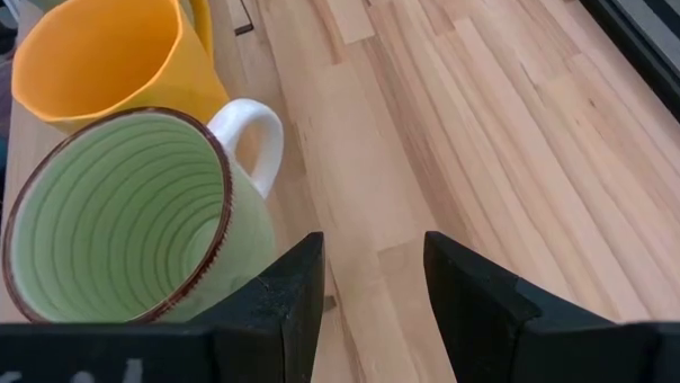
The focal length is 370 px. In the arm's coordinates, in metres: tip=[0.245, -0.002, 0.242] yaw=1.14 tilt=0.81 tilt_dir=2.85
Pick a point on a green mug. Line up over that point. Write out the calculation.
Green mug: pixel (121, 225)
Where the gripper would land: (395, 320)
Error right in the image ≈ -0.124 m
Error up in the image ≈ 0.024 m
Image right, in the arm's axes = (cos(yaw), sin(yaw)) = (cos(1.14), sin(1.14)) = (0.418, 0.909)
Image up, in the arm's axes = (-sin(yaw), cos(yaw)) = (-0.909, 0.418)
Move = error right × image right + error up × image up = -0.124 × (0.418, 0.909) + 0.024 × (-0.909, 0.418) = (-0.074, -0.103) m
Target = tip + move = (0.245, -0.002) + (-0.074, -0.103) = (0.171, -0.105) m
Distance to move = √((-0.074)² + (-0.103)²) = 0.127 m
Lined up before moving (within 0.02 m)? 0.127 ≥ 0.02, so no
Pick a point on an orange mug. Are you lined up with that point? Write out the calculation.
Orange mug: pixel (110, 55)
Where the gripper would land: (395, 320)
Error right in the image ≈ -0.156 m
Error up in the image ≈ 0.128 m
Image right, in the arm's axes = (cos(yaw), sin(yaw)) = (cos(1.14), sin(1.14)) = (0.418, 0.909)
Image up, in the arm's axes = (-sin(yaw), cos(yaw)) = (-0.909, 0.418)
Move = error right × image right + error up × image up = -0.156 × (0.418, 0.909) + 0.128 × (-0.909, 0.418) = (-0.182, -0.088) m
Target = tip + move = (0.245, -0.002) + (-0.182, -0.088) = (0.063, -0.090) m
Distance to move = √((-0.182)² + (-0.088)²) = 0.202 m
Lined up (within 0.02 m)? 0.202 ≥ 0.02, so no
